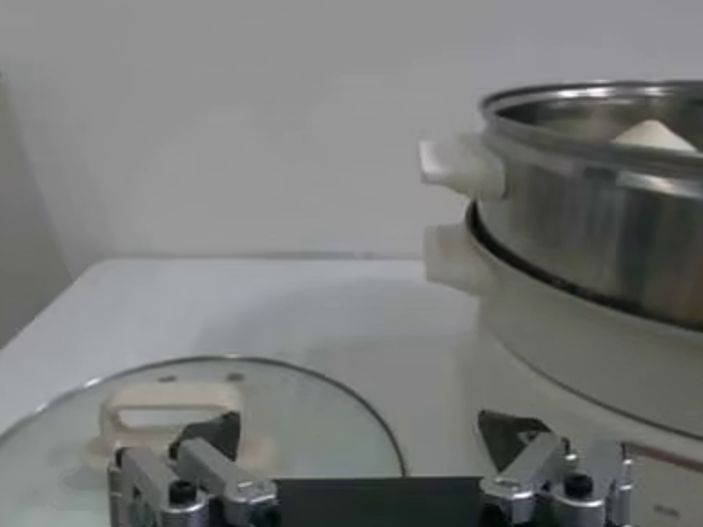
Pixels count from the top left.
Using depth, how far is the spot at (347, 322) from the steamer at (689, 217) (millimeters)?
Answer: About 363 mm.
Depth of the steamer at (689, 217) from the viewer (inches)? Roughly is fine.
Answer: About 10 in.
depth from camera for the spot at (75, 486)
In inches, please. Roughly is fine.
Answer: About 14 in.
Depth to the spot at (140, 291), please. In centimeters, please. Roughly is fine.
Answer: About 63 cm.
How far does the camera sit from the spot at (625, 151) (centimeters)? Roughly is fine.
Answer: About 25 cm.
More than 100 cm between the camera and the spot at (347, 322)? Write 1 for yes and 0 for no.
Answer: 0
